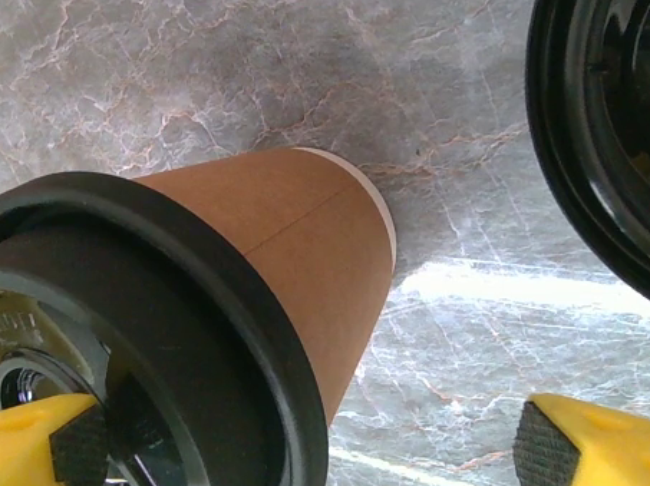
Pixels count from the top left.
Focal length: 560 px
**Using the camera on my hand, how far up or down is the lid at (x=646, y=46) from where I point in m? A rough figure will do. Use signs: + is down.**
-0.06

**Work out how far the lid at (x=646, y=46) is from the camera's viewpoint. Report lengths in m. A rough figure will do.**
0.09

**How far to the side of the end effector does the lid at (x=646, y=46) lie in m? A rough figure will do. Positive means left.**
-0.05

